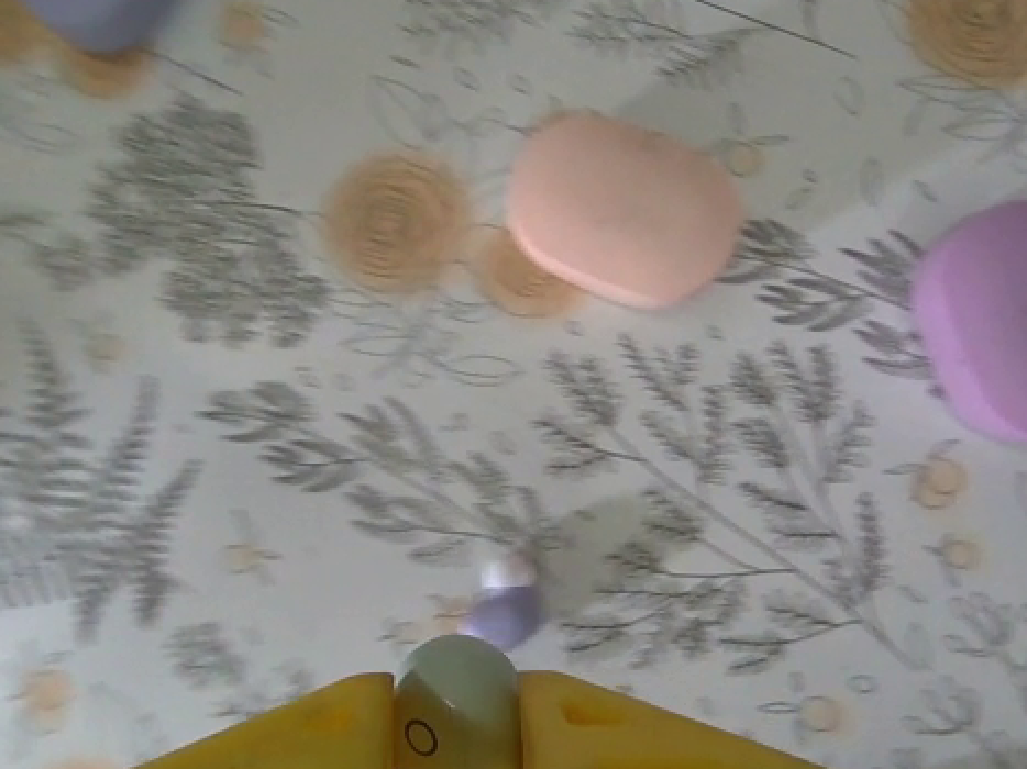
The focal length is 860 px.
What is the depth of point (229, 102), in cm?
25.5
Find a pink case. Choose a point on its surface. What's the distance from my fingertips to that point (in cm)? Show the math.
Where the fingertips would meet: pixel (457, 715), depth ≈ 9.3 cm
Pink case: pixel (619, 207), depth ≈ 21.1 cm
Forward = object depth - fingertip depth = 21.1 - 9.3 = 11.8 cm
Right of the fingertips ≈ 4.1 cm
Down from the fingertips ≈ -8.0 cm
Straight-line distance = √(forward² + right² + down²) = √(11.8² + 4.1² + (-8.0)²) = 14.8 cm
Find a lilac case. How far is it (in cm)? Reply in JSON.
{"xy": [1023, 306], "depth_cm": 19.8}
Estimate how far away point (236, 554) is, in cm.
24.2
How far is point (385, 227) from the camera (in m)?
0.246
